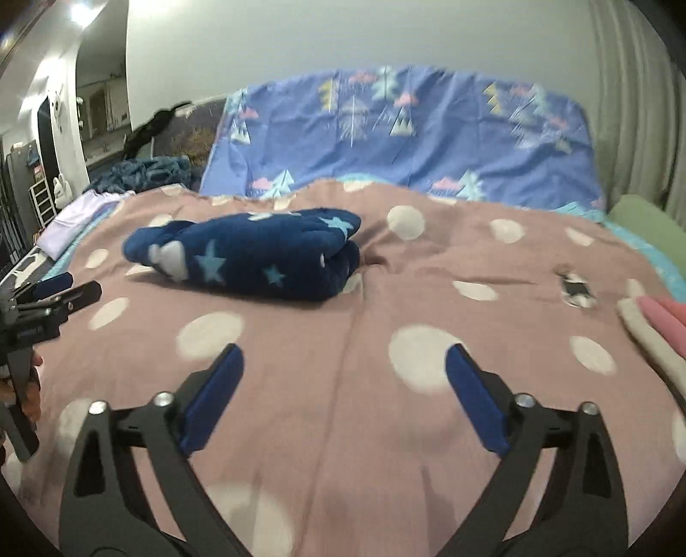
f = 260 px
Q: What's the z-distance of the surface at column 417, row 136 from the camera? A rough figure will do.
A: ~74 centimetres
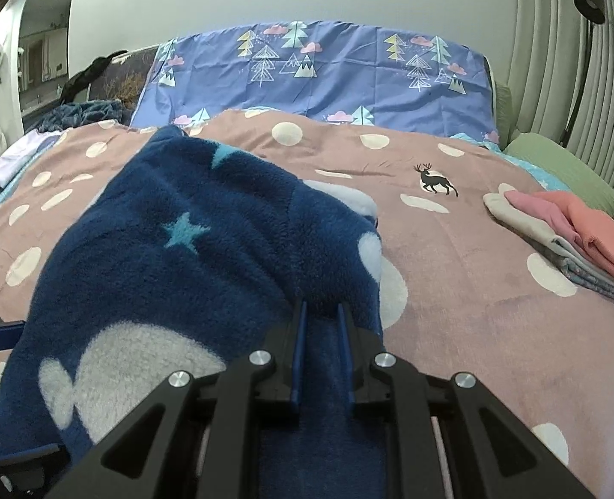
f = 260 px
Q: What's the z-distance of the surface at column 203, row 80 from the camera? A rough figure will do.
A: ~85 centimetres
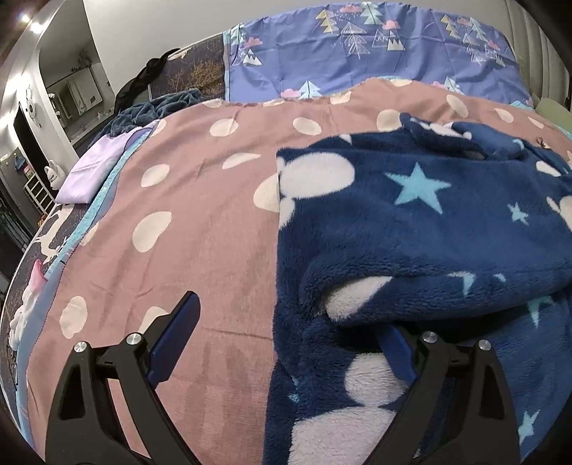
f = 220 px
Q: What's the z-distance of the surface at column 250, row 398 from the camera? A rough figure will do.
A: ~10 centimetres
